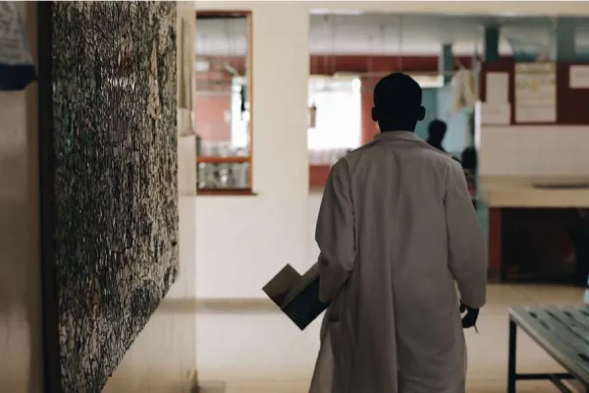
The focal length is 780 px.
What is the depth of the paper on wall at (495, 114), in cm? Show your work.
Edges: (480, 113), (511, 113)
Physical size ≈ 29.7 cm
Size in pixels = 511 - 480 = 31 px
Distance from the camera = focal length * physical size / size in pixels = 780 * 29.7 / 31 = 747.3 cm
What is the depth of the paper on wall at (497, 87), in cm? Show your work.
Edges: (497, 72), (497, 103)
Physical size ≈ 30.7 cm
Size in pixels = 103 - 72 = 31 px
Distance from the camera = focal length * physical size / size in pixels = 780 * 30.7 / 31 = 772.5 cm
